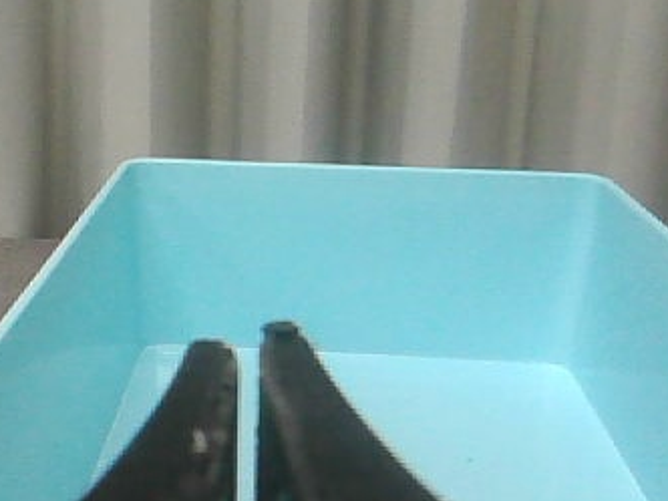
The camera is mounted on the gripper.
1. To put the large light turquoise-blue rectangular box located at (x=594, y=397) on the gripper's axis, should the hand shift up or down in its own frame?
down
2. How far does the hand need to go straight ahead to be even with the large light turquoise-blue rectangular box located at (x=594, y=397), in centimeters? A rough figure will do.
28
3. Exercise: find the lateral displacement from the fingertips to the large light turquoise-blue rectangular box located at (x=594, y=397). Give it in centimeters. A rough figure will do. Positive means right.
16
